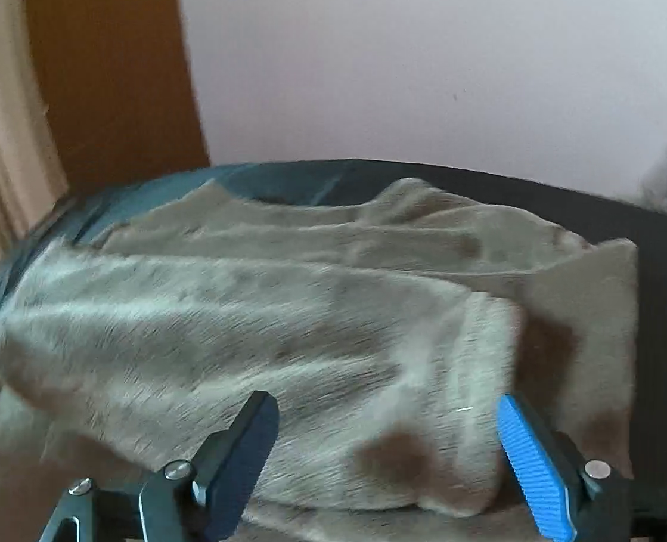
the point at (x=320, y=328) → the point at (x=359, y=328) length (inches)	0.7
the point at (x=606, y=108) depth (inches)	36.2
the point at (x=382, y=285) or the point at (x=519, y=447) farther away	point at (x=382, y=285)
